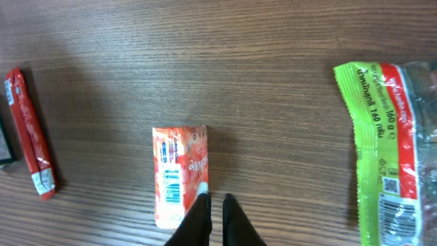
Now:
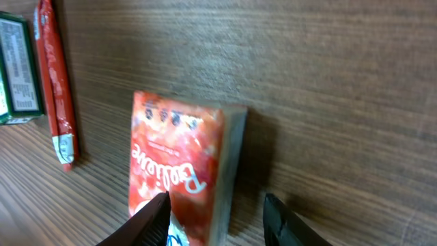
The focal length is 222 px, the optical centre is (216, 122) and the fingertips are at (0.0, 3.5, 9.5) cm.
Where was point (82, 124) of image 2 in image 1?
[58, 159]
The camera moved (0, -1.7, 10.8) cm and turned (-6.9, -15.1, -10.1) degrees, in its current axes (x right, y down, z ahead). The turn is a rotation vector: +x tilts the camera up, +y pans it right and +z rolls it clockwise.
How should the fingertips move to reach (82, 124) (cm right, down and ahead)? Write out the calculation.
Same point in image 1: (58, 159)
Lens distortion: small
Corrected for the turn = (58, 159) rotated by (6.9, 15.1, 10.1) degrees = (133, 109)
Disparity in x = 133 − 82 = 51 px
Pixels from centre = 133 − 216 = -83 px
Depth = (focal length × move right − pixels from centre × move ahead) ÷ disparity = (222 × 0 − (-83) × 10.8) ÷ 51 = (0 − (-896.4)) ÷ 51 = 896.4 ÷ 51 = 17.6 cm
Right of the camera = (x − centre x) × depth ÷ focal length = (82 − 216) × 17.6 ÷ 222 = -10.6 cm
Down from the camera = (y − centre y) × depth ÷ focal length = (124 − 122) × 17.6 ÷ 222 = 0.2 cm
From the fingertips = (right, down, depth) − fingertips = (-10.6, 0.2, 17.6) − (0.0, 3.5, 9.5) = (-10.6, -3.3, 8.1) cm
Between the fingers? no
